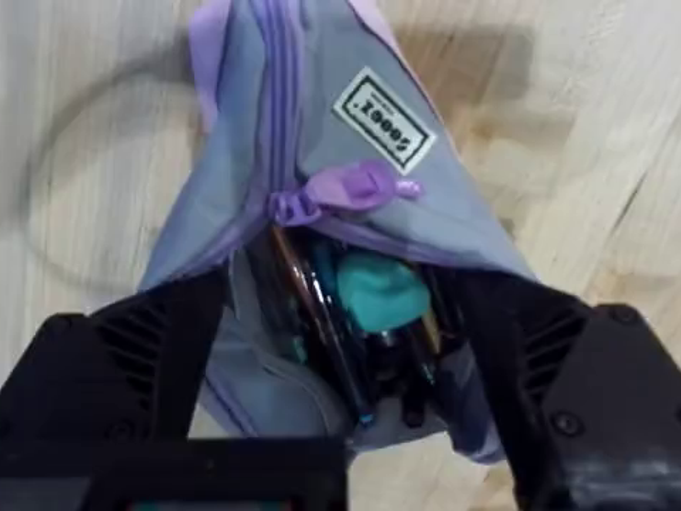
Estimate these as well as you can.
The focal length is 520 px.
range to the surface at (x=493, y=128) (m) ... 0.240
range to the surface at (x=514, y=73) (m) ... 0.230
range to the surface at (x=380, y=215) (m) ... 0.190
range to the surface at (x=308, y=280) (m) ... 0.212
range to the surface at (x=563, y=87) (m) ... 0.234
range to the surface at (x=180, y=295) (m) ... 0.180
